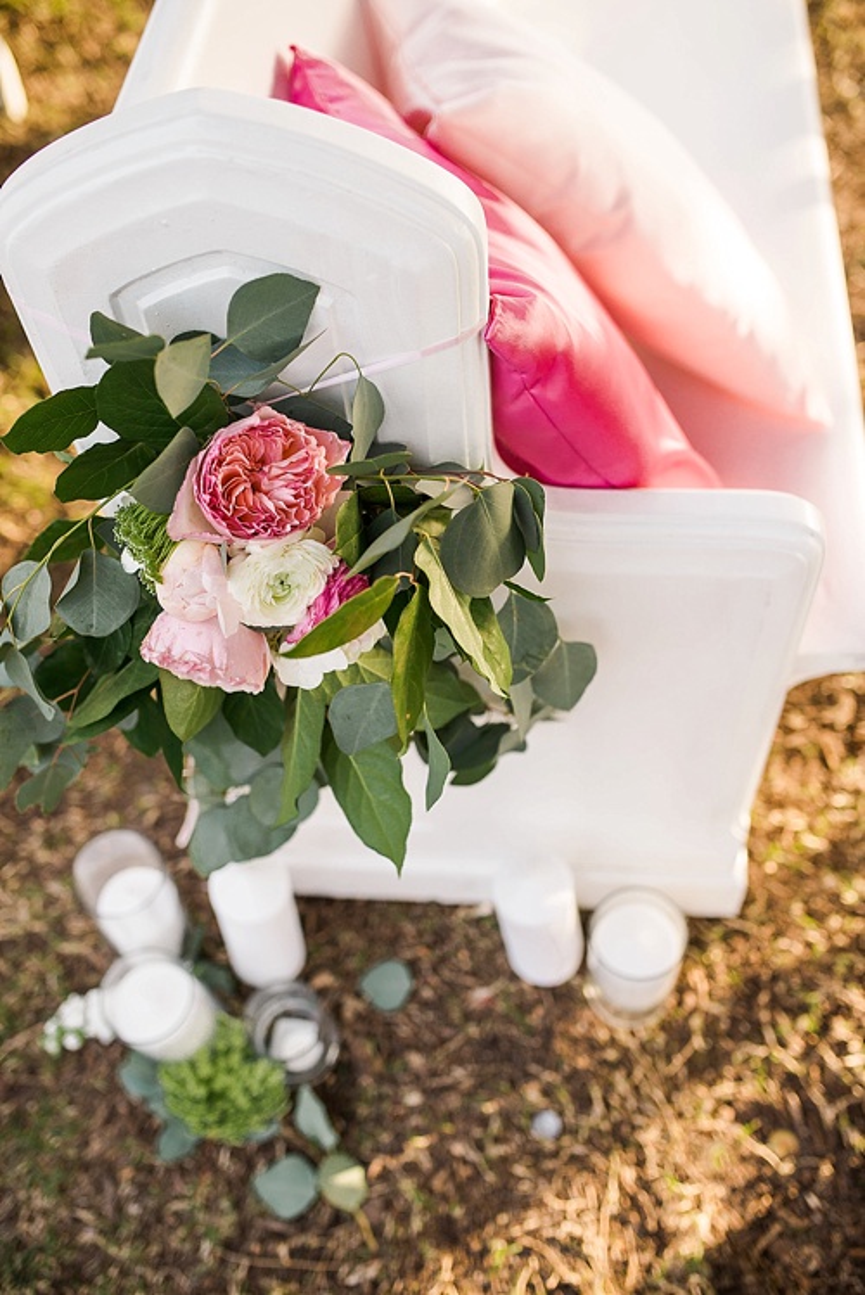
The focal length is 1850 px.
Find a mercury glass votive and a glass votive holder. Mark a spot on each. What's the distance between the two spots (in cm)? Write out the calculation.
Mercury glass votive: at (293, 1031), depth ≈ 139.2 cm
Glass votive holder: at (634, 956), depth ≈ 136.5 cm
Difference across the image ≈ 26.1 cm
Depth difference = 139.2 − 136.5 = 2.7 cm
Distance = √(difference across the image² + depth difference²) = √(26.1² + 2.7²) = 26.2 cm
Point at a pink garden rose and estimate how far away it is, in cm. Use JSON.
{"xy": [258, 481], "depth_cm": 97.4}
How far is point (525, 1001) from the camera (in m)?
1.44
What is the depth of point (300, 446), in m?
0.99
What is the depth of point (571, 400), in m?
1.10
